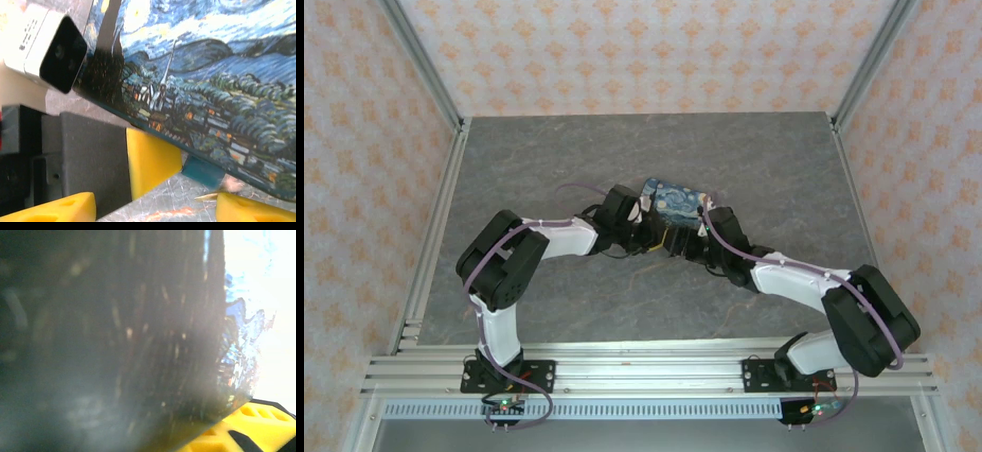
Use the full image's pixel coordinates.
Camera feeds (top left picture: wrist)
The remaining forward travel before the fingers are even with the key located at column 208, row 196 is 47 millimeters.
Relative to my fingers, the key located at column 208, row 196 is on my right.
